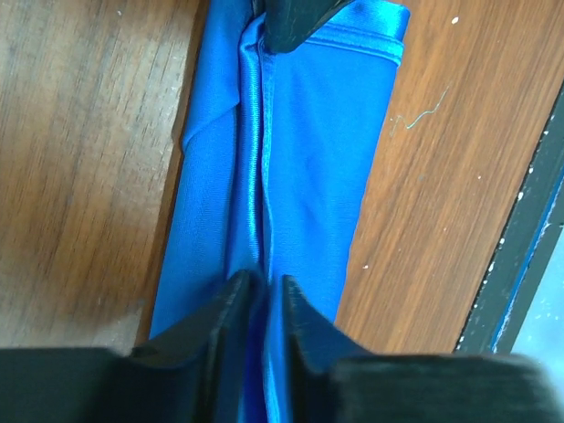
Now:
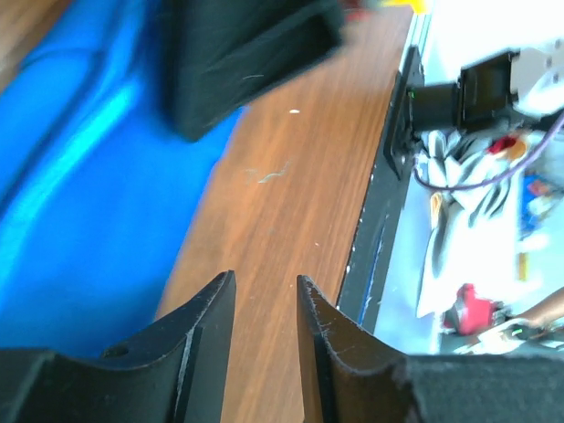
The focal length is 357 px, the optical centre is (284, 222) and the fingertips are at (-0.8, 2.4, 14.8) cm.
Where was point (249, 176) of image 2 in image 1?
[394, 125]
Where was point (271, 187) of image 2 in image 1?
[423, 129]
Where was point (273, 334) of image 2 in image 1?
[423, 280]
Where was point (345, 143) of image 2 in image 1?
[532, 34]
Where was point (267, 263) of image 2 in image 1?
[417, 213]
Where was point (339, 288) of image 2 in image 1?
[505, 220]
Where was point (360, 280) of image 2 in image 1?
[537, 206]
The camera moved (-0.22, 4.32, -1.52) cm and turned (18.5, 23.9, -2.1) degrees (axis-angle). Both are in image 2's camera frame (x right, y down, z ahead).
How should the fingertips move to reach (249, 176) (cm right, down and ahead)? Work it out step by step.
Same point in image 1: (394, 125)
Lens distortion: small
Without the rotation = (394, 125) rotated by (-18.5, -23.9, 2.1) degrees = (241, 247)
Parallax in y = 247 - 176 = 71 px
Pixels from centre = 247 - 222 = 25 px
Depth = (focal length · move down - pixels from centre · move ahead) / parallax = (357 · 4.32 - 25 · (-1.52)) / 71 = (1542.24 - (-38)) / 71 = 1580.24 / 71 = 22.3 cm
Right of the camera = (x - centre x) · depth / focal length = (249 - 284) · 22.3 / 357 = -2.2 cm
Down from the camera = (y - centre y) · depth / focal length = (176 - 222) · 22.3 / 357 = -2.9 cm
From the fingertips = (right, down, depth) - fingertips = (-2.2, -2.9, 22.3) - (-0.8, 2.4, 14.8) = (-1.4, -5.3, 7.5) cm
Would closing now pinch that exact spot? no
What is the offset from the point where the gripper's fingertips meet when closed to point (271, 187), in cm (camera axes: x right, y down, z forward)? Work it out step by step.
Same point in image 1: (423, 129)
Lens distortion: small
Without the rotation = (423, 129) rotated by (-18.5, -23.9, 2.1) degrees = (266, 252)
Parallax in y = 252 - 187 = 65 px
Pixels from centre = 252 - 222 = 30 px
Depth = (focal length · move down - pixels from centre · move ahead) / parallax = (357 · 4.32 - 30 · (-1.52)) / 65 = (1542.24 - (-45.6)) / 65 = 1587.84 / 65 = 24.4 cm
Right of the camera = (x - centre x) · depth / focal length = (271 - 284) · 24.4 / 357 = -0.9 cm
Down from the camera = (y - centre y) · depth / focal length = (187 - 222) · 24.4 / 357 = -2.4 cm
From the fingertips = (right, down, depth) - fingertips = (-0.9, -2.4, 24.4) - (-0.8, 2.4, 14.8) = (-0.1, -4.8, 9.6) cm
Would closing now pinch that exact spot? no
